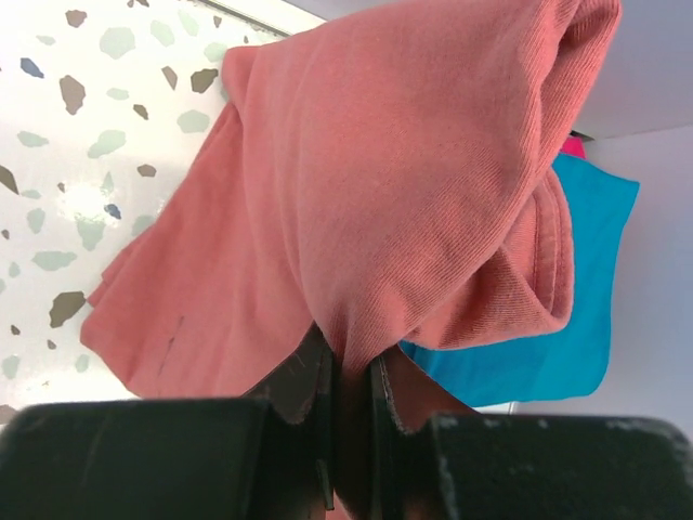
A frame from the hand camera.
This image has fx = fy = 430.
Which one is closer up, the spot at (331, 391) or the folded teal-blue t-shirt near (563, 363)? spot at (331, 391)
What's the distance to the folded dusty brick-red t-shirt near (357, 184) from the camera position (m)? 0.109
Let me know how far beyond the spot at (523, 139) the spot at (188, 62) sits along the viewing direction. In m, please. 0.177
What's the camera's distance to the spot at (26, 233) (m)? 0.240
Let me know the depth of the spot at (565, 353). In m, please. 0.354
